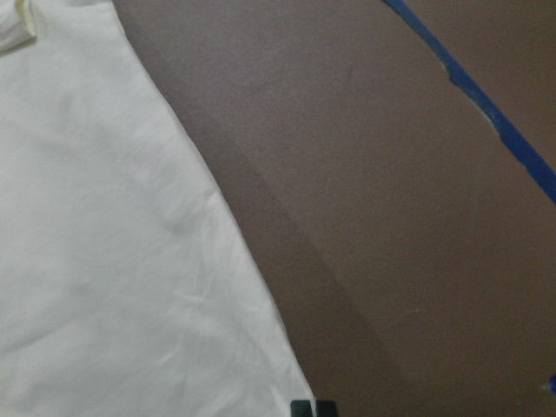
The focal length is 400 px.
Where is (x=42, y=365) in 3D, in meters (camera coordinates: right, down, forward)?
(-0.112, 0.075, 0.190)

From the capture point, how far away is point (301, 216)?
200 mm

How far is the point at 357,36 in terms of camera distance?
0.223 metres

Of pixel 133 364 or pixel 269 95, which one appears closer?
pixel 133 364

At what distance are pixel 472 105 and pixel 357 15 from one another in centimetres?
8.1

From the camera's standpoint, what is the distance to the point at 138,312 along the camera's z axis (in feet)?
0.631

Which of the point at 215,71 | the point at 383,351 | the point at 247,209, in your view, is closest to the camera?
the point at 383,351

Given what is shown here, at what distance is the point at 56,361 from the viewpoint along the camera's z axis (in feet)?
0.623

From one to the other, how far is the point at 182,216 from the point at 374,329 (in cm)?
10.7

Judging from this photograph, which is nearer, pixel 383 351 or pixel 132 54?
pixel 383 351

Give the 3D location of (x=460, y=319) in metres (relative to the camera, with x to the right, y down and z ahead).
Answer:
(0.081, 0.050, 0.181)

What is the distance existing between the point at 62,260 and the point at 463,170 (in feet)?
0.674

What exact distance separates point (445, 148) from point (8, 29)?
26.2cm

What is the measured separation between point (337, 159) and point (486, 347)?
0.361 feet

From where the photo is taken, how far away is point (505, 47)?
21.4cm

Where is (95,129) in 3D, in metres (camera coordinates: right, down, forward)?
(-0.100, -0.043, 0.219)

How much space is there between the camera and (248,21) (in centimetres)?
23.3

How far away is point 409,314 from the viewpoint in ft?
0.601

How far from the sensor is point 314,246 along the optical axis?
19.5cm

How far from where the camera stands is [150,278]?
0.643 ft

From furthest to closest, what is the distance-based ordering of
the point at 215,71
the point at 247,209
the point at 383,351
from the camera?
1. the point at 215,71
2. the point at 247,209
3. the point at 383,351

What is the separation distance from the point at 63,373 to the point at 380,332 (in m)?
0.149

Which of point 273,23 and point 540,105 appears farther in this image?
point 273,23
